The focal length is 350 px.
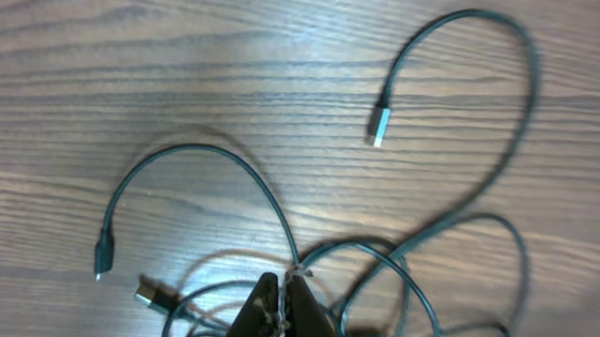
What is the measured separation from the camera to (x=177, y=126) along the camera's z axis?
0.236 metres

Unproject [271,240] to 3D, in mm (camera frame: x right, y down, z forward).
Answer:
(-23, 56, 271)

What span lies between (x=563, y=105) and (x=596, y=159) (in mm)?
62

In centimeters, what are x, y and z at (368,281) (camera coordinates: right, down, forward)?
(5.7, 9.4, 29.2)

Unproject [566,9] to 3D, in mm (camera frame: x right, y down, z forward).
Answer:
(195, -117, 260)

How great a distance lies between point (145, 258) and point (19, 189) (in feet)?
0.320

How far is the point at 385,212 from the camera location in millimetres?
280

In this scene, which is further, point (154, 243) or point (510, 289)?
point (510, 289)

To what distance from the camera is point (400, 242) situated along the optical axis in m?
0.290

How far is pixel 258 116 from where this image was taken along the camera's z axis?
0.799 ft

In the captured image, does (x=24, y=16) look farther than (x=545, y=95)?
No

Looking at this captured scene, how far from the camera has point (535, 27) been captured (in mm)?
260

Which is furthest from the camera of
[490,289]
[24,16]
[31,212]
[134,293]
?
[490,289]

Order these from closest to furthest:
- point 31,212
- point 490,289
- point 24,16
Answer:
point 24,16 → point 31,212 → point 490,289

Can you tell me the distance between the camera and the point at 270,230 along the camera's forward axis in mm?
268

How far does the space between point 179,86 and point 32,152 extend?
109mm

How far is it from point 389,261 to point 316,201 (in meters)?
0.077

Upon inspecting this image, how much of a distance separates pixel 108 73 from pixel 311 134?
0.466 ft

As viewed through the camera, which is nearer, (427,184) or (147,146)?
(147,146)

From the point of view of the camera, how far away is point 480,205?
0.963ft

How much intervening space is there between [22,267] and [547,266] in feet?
1.427

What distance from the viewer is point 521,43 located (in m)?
0.261

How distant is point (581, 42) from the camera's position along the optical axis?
26.9cm
